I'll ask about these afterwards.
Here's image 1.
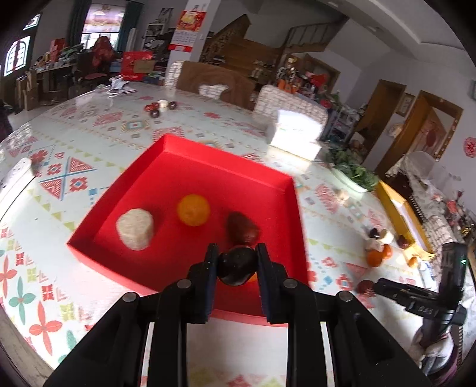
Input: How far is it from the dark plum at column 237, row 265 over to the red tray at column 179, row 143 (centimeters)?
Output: 24.7 cm.
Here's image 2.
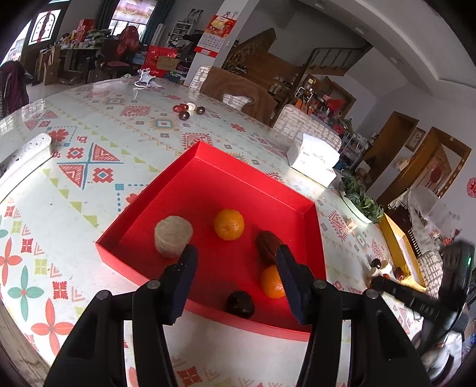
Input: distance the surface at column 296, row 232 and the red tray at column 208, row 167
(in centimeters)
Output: 18.3 cm.
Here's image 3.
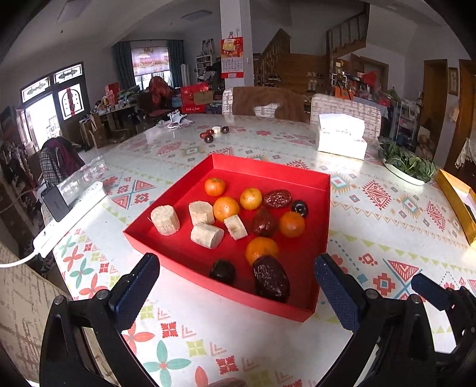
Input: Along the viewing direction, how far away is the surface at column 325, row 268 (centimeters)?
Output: 8.7 cm.
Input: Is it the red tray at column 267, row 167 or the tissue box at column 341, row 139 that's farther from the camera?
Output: The tissue box.
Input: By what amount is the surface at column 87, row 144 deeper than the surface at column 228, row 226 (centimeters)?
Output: 287.6 cm.
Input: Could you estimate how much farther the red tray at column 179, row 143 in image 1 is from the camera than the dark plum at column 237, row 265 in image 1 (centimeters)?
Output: 18.3 cm.
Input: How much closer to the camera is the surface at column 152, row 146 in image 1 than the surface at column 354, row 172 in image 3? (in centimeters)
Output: 11.1 cm.
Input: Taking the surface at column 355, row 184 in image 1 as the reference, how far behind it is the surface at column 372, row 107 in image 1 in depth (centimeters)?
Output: 223.4 cm.
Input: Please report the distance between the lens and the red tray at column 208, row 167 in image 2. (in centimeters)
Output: 30.3 cm.
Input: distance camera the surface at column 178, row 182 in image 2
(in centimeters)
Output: 24.7 cm.
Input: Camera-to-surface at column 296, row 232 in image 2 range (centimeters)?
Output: 28.7 cm.
